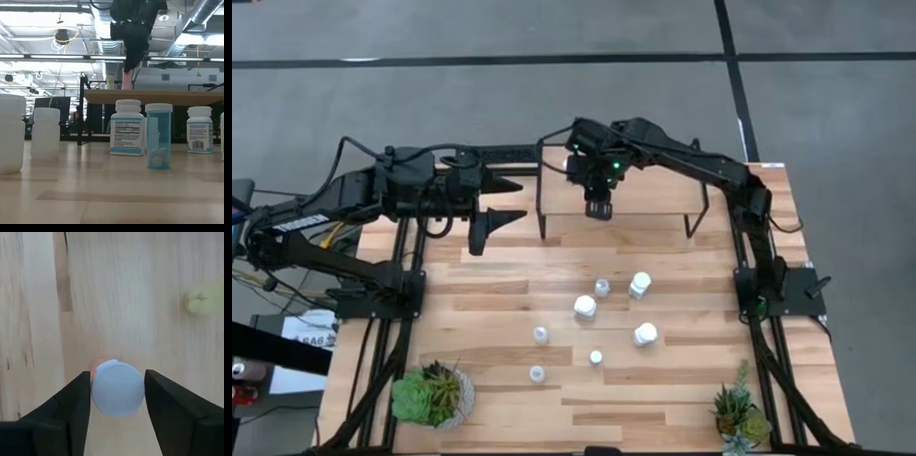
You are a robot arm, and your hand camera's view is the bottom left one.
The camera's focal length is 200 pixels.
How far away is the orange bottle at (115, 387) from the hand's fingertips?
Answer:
11 millimeters
